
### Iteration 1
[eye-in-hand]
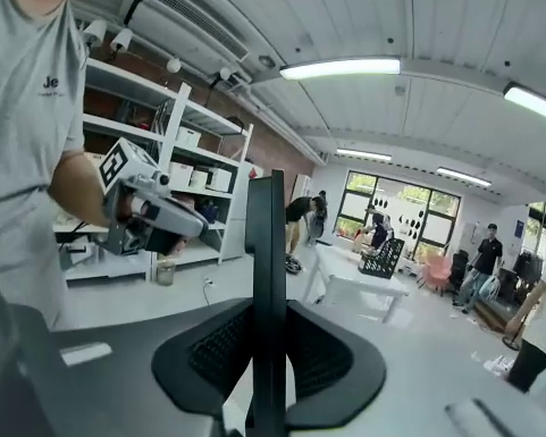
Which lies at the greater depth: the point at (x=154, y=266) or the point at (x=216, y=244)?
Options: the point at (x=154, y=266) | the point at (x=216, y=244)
the point at (x=216, y=244)
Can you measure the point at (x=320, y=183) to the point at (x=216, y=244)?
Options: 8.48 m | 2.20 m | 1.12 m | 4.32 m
4.32 m
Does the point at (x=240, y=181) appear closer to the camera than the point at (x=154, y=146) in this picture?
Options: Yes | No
No
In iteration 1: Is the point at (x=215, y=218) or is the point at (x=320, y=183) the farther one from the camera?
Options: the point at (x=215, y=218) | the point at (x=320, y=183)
the point at (x=320, y=183)

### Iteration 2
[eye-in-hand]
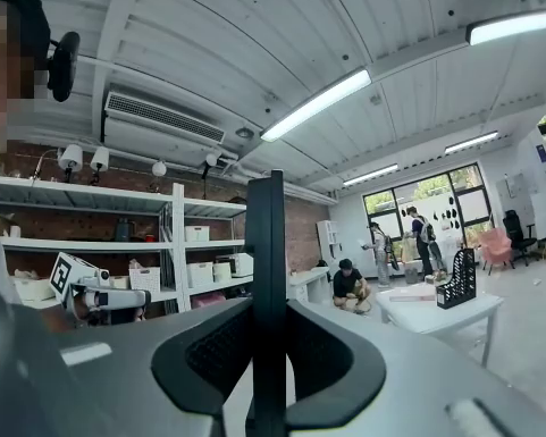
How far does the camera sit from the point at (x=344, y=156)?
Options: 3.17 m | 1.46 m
3.17 m
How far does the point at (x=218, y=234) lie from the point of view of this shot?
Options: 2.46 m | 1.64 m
2.46 m
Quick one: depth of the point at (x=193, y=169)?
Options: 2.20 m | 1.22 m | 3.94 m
2.20 m
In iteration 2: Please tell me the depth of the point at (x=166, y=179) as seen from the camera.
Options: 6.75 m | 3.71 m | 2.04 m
2.04 m
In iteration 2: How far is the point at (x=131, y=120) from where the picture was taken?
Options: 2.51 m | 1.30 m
1.30 m
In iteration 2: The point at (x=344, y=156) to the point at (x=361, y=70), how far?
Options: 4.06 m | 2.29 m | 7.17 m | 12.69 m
2.29 m
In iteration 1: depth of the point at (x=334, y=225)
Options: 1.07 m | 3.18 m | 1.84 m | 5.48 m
5.48 m
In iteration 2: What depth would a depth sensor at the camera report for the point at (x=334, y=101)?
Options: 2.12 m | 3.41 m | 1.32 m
1.32 m
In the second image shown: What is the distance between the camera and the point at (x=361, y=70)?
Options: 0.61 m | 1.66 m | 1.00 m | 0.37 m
1.00 m
